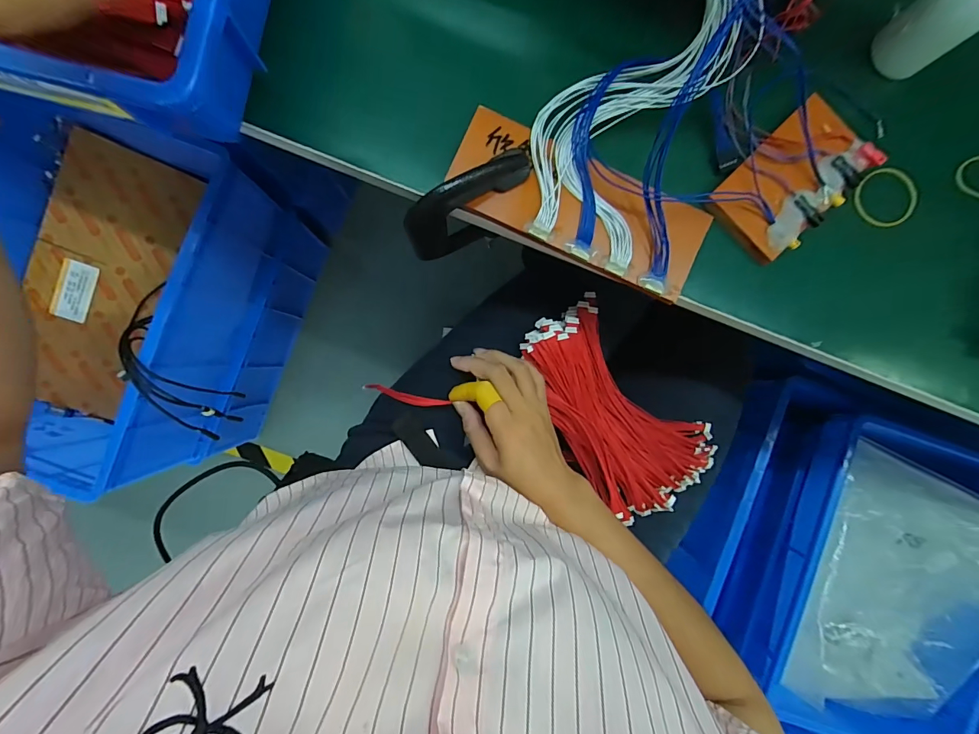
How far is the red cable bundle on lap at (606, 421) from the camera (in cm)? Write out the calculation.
Endpoints: (537, 321), (686, 490)
Physical size ≈ 23.6 cm
Size in the image = √((686 − 537)² + (490 − 321)²) = 225 px
Focal length ≈ 430 px
Distance = focal length × physical size / size in the image = 430 × 23.6 / 225 = 45.1 cm
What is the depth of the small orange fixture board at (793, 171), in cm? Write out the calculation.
Endpoints: (734, 235), (848, 126)
Physical size ≈ 12.1 cm
Size in the image = √((848 − 734)² + (235 − 126)²) = 158 px
Distance = focal length × physical size / size in the image = 430 × 12.1 / 158 = 32.9 cm
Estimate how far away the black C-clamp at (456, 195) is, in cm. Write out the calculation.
Endpoints: (405, 230), (532, 167)
Physical size ≈ 12.2 cm
Size in the image = √((532 − 405)² + (230 − 167)²) = 142 px
Distance = focal length × physical size / size in the image = 430 × 12.2 / 142 = 36.9 cm
